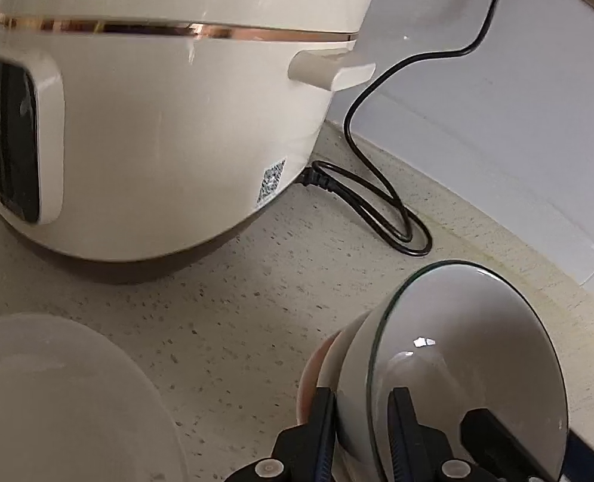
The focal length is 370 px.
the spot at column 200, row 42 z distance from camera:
13.0 centimeters
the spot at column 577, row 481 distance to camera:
9.8 centimeters
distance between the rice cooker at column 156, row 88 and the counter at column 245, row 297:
14.5 centimeters
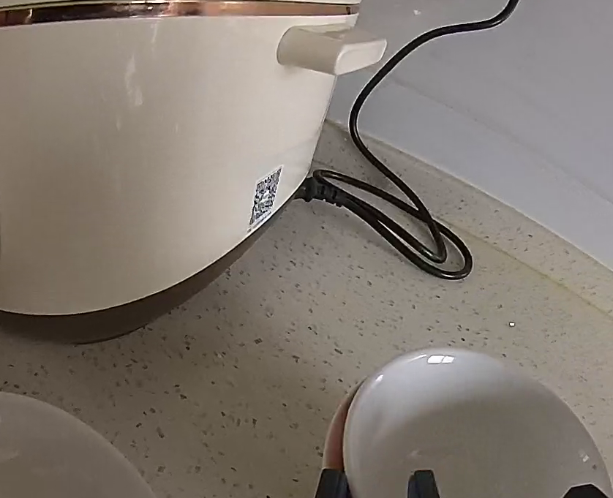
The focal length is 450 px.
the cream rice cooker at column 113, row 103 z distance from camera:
13.1 centimeters
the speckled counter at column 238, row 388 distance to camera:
20.4 centimeters
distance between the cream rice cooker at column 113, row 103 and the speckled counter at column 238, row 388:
13.7 centimeters
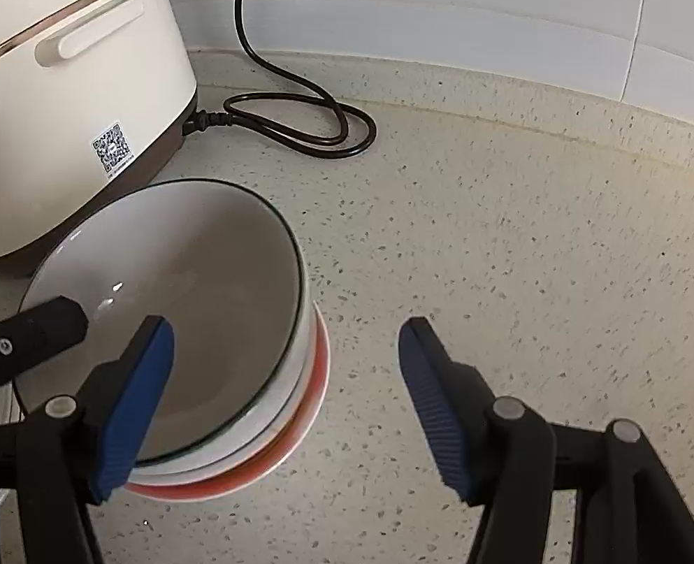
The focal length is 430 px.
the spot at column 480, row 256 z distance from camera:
25.2 centimeters
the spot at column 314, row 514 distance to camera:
16.9 centimeters
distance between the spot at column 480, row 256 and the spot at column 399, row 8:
21.5 centimeters
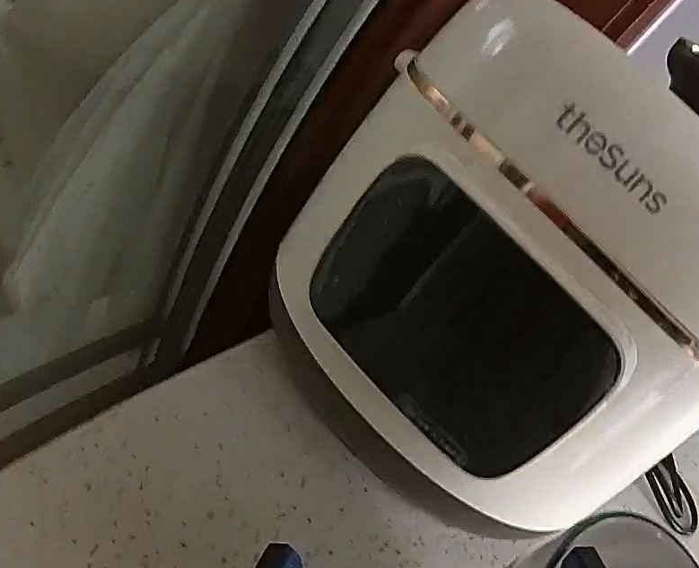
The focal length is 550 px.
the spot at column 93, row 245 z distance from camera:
50.8 centimeters
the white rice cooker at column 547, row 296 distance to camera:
17.4 centimeters
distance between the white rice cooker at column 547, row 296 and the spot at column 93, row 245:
46.3 centimeters
